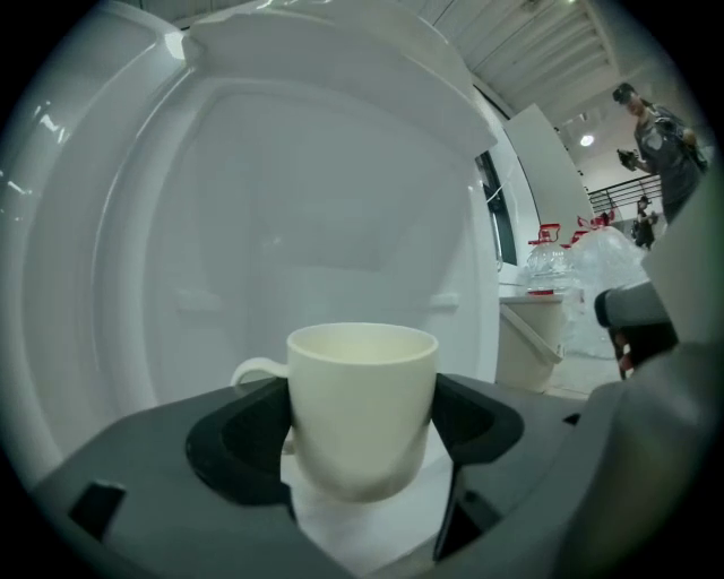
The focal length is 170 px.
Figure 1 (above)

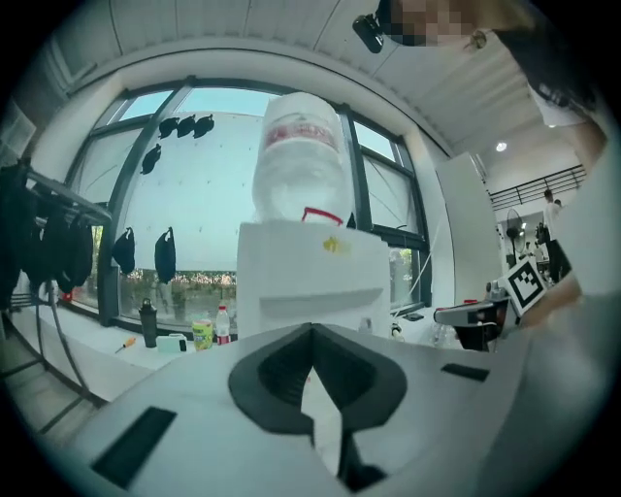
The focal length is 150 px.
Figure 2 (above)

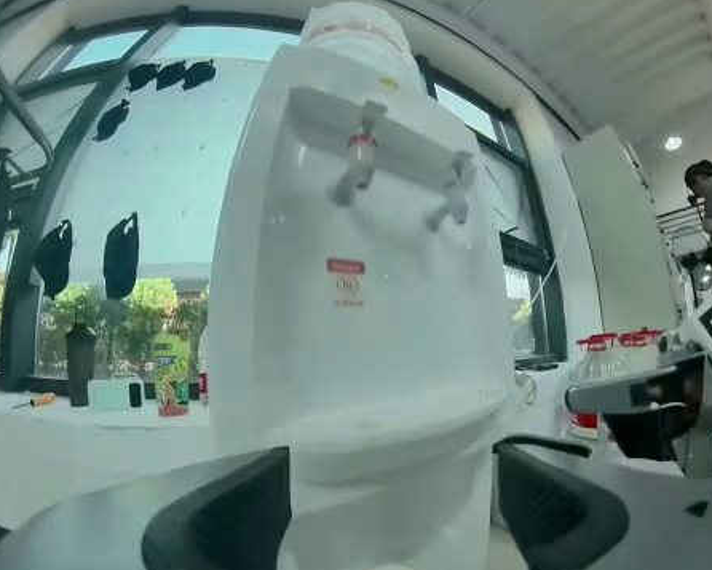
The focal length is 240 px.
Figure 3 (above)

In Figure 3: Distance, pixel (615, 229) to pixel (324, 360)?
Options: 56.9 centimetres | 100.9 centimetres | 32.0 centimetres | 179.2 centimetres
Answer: 179.2 centimetres
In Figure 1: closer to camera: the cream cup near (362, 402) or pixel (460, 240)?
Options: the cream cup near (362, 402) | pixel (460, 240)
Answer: the cream cup near (362, 402)
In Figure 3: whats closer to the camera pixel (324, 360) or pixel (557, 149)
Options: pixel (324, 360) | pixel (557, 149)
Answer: pixel (324, 360)
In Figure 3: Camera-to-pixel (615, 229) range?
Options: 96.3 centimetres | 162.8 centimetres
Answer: 96.3 centimetres
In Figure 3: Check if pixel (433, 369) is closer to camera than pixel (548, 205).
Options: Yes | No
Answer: Yes
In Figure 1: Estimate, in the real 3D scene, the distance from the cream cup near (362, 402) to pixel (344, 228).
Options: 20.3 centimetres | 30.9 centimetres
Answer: 20.3 centimetres
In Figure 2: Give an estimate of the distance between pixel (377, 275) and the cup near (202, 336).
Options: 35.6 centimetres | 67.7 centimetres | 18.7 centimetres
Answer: 67.7 centimetres
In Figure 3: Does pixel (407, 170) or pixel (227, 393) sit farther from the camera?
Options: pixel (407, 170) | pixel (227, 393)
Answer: pixel (407, 170)
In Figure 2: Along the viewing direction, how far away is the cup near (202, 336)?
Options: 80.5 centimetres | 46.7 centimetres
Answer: 46.7 centimetres
